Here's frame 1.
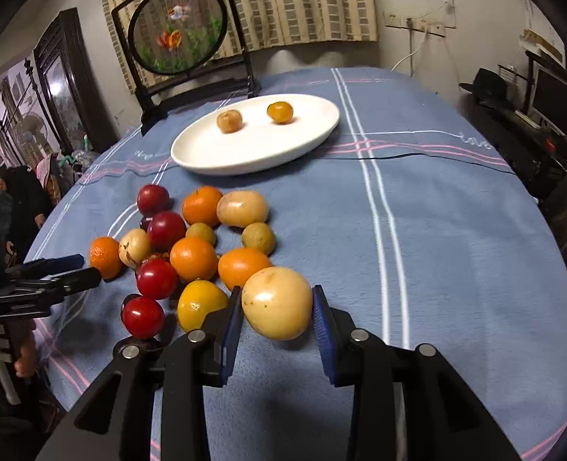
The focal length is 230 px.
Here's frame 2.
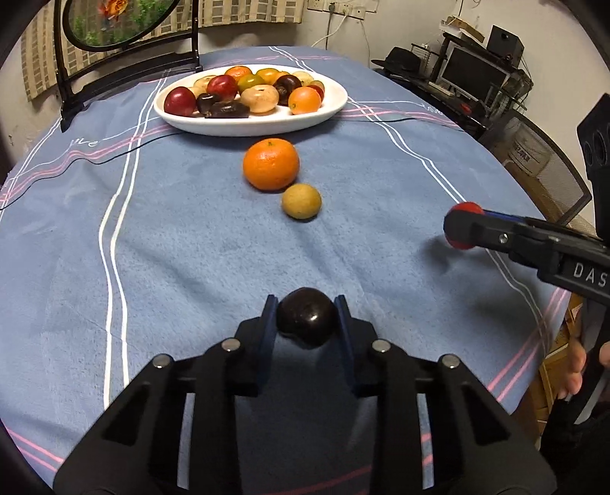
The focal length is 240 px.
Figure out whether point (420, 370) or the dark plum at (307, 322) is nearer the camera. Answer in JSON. {"result": "point (420, 370)"}
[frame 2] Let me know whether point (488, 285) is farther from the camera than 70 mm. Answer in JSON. {"result": true}
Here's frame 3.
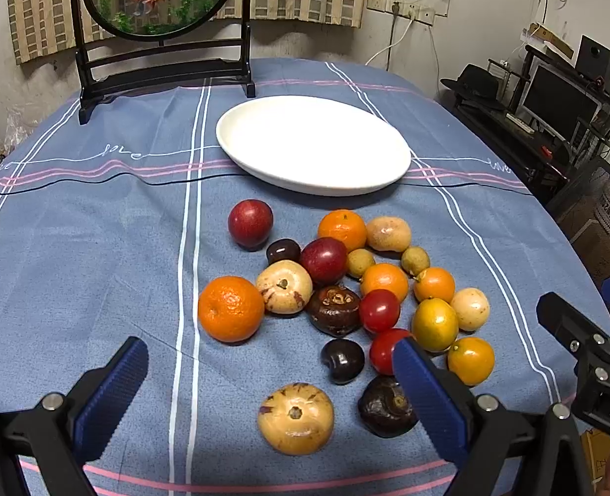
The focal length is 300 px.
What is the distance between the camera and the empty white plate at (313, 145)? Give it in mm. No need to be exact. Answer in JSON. {"result_mm": 404}
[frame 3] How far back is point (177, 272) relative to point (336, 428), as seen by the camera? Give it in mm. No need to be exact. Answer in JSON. {"result_mm": 58}
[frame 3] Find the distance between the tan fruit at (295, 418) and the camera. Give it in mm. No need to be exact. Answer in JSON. {"result_mm": 153}
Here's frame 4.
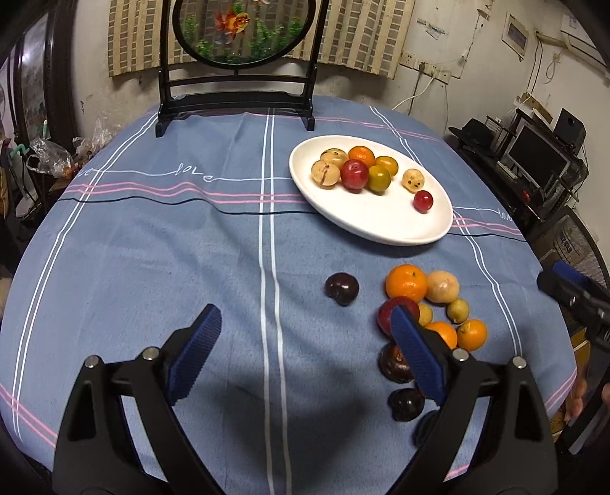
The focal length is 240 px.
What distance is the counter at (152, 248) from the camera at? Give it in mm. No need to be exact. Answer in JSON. {"result_mm": 218}
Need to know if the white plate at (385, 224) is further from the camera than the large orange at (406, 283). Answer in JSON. {"result": true}
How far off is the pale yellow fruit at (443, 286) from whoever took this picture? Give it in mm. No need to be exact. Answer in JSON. {"result_mm": 211}
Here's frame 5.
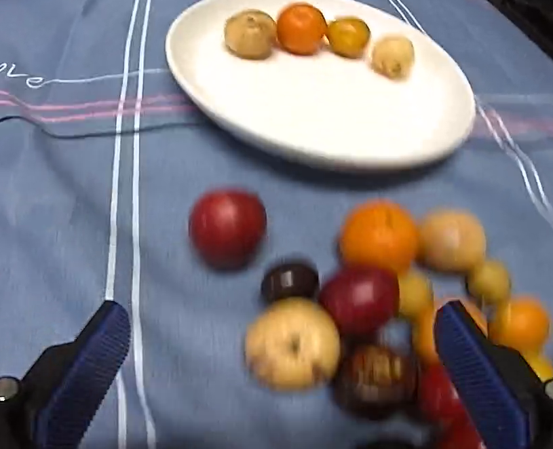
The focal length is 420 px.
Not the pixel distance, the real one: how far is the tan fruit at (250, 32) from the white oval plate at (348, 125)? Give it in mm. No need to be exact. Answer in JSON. {"result_mm": 111}
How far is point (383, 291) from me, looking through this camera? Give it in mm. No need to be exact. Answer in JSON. {"result_mm": 187}
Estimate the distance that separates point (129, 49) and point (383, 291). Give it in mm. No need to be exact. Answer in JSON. {"result_mm": 293}
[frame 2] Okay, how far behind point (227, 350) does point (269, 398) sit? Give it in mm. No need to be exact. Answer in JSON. {"result_mm": 22}
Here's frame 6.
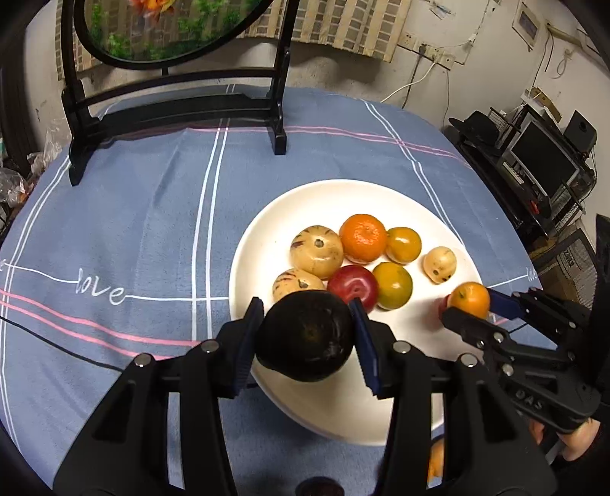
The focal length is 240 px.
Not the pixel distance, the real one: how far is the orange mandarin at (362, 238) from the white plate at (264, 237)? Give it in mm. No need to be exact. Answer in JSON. {"result_mm": 85}
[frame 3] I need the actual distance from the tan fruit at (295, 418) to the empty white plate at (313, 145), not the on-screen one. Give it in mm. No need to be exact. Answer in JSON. {"result_mm": 347}
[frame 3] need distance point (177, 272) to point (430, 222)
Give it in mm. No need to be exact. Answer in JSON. {"result_mm": 269}
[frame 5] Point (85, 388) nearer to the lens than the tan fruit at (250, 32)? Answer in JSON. {"result": true}
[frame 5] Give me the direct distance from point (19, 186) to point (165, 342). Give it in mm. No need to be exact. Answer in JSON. {"result_mm": 128}
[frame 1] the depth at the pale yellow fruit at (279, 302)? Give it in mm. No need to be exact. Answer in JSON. {"result_mm": 102}
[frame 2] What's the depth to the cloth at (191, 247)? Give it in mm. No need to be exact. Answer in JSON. {"result_mm": 140}
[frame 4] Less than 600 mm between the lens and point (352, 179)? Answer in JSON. {"result": true}
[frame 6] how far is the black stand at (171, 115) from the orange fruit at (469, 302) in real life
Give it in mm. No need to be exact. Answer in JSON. {"result_mm": 423}
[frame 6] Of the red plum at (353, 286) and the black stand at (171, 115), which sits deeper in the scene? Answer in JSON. {"result": "black stand"}
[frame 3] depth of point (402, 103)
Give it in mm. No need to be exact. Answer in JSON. {"result_mm": 555}
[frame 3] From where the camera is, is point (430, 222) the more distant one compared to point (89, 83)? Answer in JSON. {"result": false}
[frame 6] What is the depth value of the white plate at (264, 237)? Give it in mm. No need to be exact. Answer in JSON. {"result_mm": 195}
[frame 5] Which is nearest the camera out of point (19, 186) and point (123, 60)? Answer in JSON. {"result": "point (19, 186)"}
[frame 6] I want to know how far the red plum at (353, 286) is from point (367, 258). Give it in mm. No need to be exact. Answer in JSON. {"result_mm": 46}
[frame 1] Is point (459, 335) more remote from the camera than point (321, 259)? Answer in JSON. {"result": false}
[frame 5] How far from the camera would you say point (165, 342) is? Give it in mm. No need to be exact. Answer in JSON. {"result_mm": 186}
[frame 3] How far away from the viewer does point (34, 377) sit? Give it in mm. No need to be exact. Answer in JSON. {"result_mm": 147}
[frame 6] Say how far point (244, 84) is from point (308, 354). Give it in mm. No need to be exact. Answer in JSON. {"result_mm": 554}
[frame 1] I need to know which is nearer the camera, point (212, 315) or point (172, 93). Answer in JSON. {"result": "point (212, 315)"}
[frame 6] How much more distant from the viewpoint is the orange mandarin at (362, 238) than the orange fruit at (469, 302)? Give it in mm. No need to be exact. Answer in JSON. {"result_mm": 64}
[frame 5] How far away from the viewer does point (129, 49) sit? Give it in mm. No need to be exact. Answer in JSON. {"result_mm": 328}
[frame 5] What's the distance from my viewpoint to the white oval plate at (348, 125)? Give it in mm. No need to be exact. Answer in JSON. {"result_mm": 303}
